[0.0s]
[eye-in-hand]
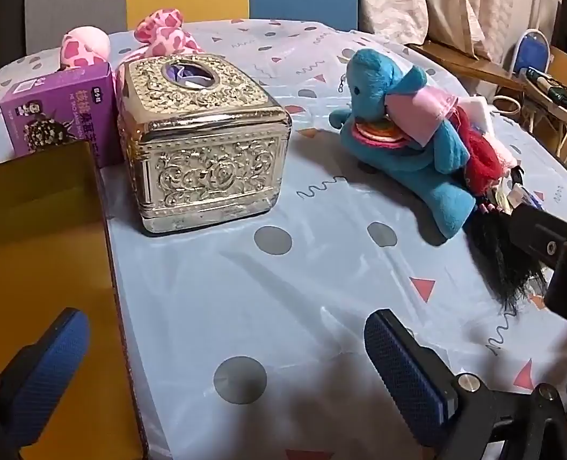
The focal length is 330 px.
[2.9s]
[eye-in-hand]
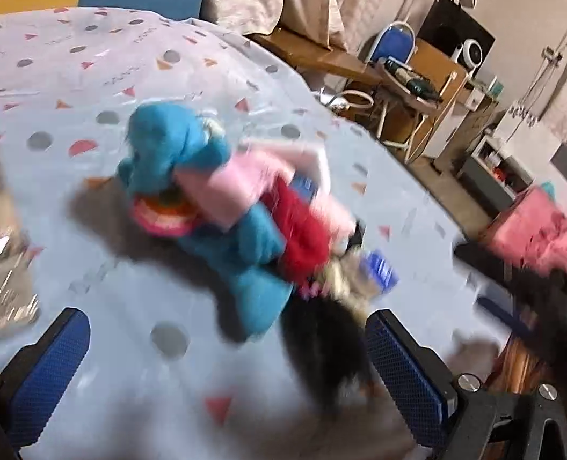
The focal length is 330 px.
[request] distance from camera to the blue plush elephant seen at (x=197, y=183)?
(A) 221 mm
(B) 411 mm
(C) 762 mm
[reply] A
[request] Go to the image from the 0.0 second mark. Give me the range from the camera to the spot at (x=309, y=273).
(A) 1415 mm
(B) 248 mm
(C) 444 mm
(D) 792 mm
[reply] B
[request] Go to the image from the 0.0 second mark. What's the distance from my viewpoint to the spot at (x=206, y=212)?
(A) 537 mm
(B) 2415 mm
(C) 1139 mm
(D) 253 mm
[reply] D
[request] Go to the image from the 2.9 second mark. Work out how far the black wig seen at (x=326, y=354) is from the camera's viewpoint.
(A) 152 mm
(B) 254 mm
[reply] B
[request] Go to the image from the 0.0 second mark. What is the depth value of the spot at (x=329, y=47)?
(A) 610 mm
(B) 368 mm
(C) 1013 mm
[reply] A
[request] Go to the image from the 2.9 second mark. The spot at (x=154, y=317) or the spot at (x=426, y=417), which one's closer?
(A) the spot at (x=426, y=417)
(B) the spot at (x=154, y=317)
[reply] A
